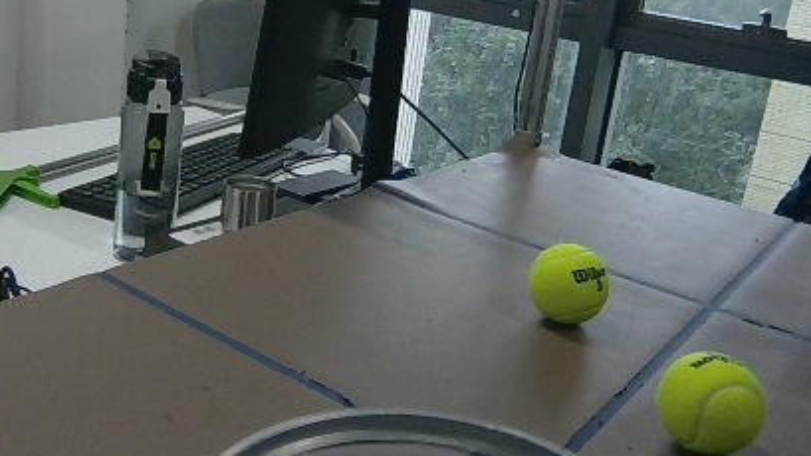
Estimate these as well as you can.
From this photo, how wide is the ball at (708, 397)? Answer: 6.4 cm
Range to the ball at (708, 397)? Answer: 59.2 cm
